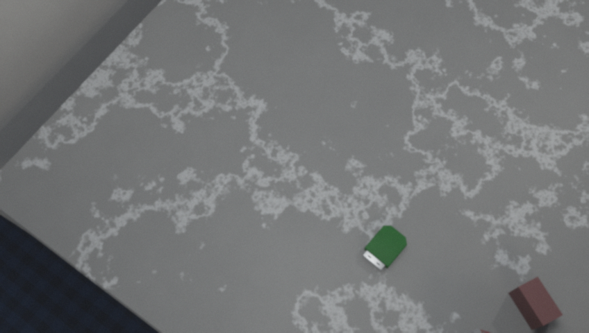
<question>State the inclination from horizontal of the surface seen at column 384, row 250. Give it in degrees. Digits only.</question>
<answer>0</answer>
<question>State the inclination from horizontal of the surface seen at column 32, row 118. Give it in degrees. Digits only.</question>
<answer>90</answer>
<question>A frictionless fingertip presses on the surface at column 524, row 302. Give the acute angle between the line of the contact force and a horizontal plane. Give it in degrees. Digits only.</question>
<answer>1</answer>
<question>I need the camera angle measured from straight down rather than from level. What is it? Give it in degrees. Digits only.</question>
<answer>23</answer>
